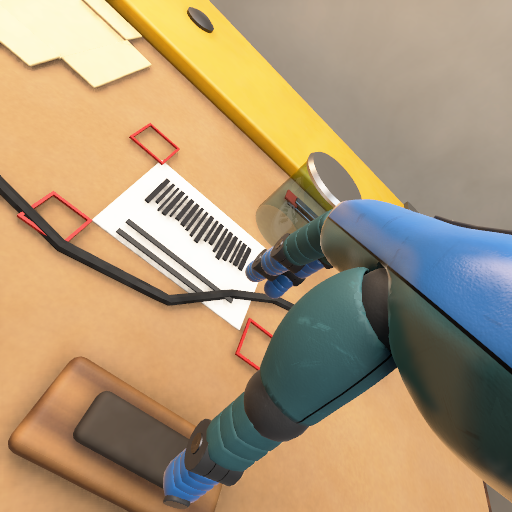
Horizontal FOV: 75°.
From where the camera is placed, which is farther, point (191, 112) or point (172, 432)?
point (191, 112)

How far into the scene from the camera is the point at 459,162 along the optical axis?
118.4cm

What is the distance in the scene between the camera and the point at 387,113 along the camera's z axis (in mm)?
1148

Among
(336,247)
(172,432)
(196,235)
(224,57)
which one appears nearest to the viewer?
(336,247)

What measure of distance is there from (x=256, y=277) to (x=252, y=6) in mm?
1178

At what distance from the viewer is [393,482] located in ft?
1.408

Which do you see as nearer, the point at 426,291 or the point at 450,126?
the point at 426,291

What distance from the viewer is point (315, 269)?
19.7 cm

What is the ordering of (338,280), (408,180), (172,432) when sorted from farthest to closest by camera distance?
(408,180) → (172,432) → (338,280)

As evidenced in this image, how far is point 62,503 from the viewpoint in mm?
224

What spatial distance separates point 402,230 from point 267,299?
0.355 m

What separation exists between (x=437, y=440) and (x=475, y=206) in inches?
40.49

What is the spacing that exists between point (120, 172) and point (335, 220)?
345 millimetres

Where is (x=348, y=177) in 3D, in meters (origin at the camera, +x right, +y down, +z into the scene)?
(0.138, -0.117, 0.497)

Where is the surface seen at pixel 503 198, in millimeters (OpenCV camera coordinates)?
(907, -211, 1220)

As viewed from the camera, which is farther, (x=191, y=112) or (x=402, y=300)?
(x=191, y=112)

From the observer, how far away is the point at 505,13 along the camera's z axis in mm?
916

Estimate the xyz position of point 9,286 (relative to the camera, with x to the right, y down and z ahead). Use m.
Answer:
(-0.197, 0.024, 0.266)

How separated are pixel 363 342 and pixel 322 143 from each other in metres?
0.774

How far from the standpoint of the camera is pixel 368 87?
1.115 metres

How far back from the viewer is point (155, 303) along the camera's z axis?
34.0 centimetres

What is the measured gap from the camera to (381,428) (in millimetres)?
466

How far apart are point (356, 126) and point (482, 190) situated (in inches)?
20.53
